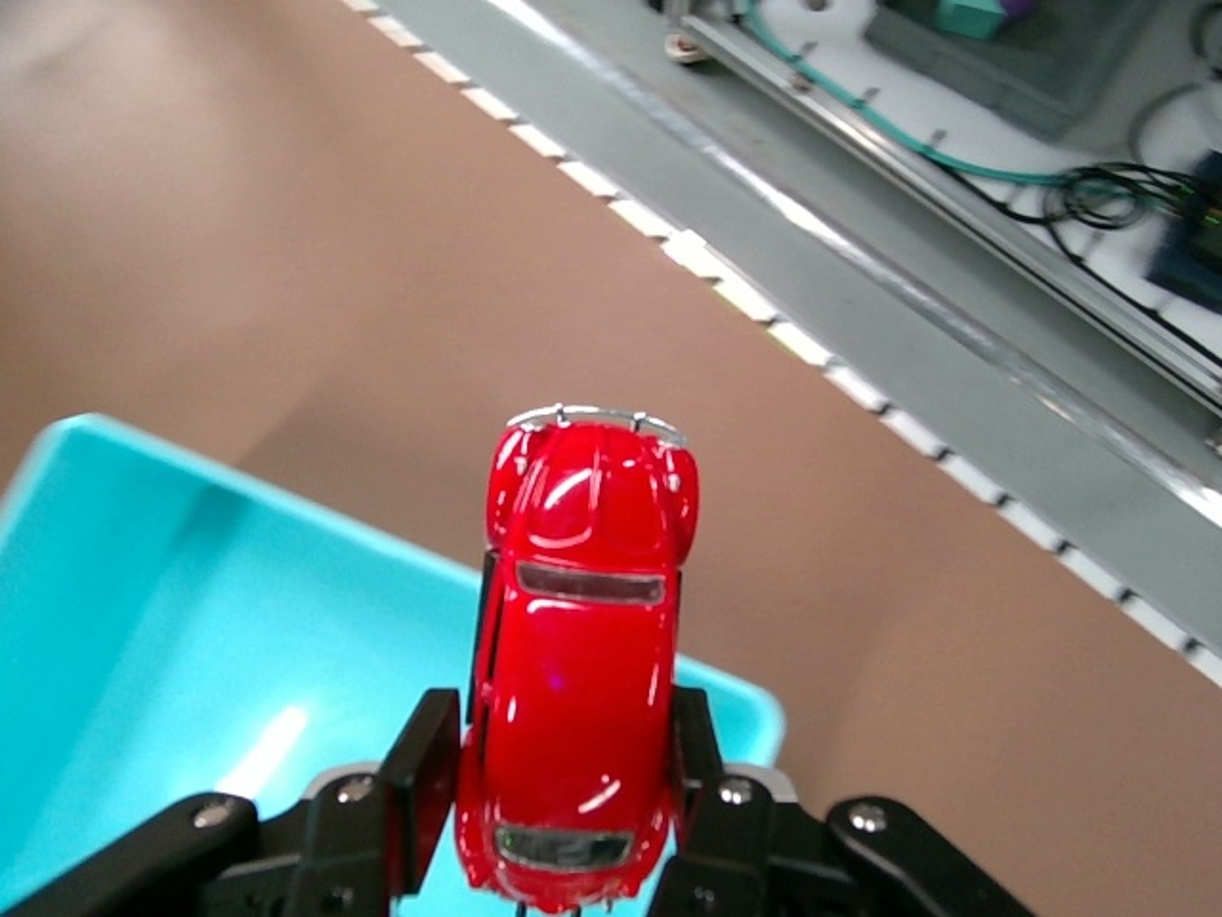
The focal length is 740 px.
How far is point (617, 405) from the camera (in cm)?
40.7
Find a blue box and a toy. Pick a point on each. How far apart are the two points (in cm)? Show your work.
Blue box: pixel (210, 631), depth ~ 38.5 cm
Toy: pixel (562, 822), depth ~ 13.3 cm
Difference across the image ~ 20.4 cm
Depth difference = 38.5 - 13.3 = 25.2 cm
Straight-line distance = sqrt(difference across the image**2 + depth difference**2) = sqrt(20.4**2 + 25.2**2) = 32.4 cm
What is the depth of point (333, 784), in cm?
11.7
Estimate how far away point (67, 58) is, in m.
0.454
